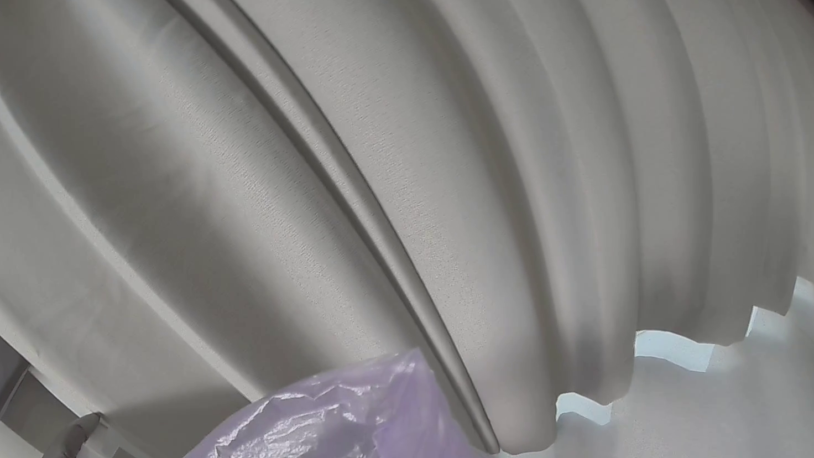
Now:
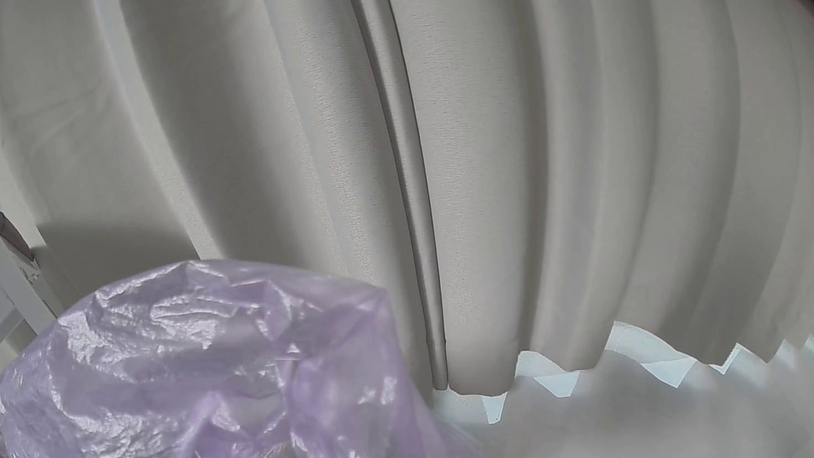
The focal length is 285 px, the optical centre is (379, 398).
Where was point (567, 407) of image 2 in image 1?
[610, 436]
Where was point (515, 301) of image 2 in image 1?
[542, 380]
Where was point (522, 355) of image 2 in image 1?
[559, 400]
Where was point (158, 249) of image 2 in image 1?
[219, 403]
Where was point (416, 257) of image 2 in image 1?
[451, 376]
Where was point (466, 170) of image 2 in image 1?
[476, 304]
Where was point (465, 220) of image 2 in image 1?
[485, 340]
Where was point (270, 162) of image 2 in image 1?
[304, 330]
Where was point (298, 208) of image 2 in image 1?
[339, 360]
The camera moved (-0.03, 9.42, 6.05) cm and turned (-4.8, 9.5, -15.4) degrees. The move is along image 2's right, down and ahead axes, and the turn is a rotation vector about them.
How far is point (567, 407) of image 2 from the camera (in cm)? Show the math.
Match in image 1: (610, 436)
Lens distortion: too large to triangulate
Depth: about 35.1 cm
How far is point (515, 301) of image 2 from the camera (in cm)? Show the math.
Match in image 1: (542, 380)
Lens distortion: too large to triangulate
Depth: about 26.2 cm
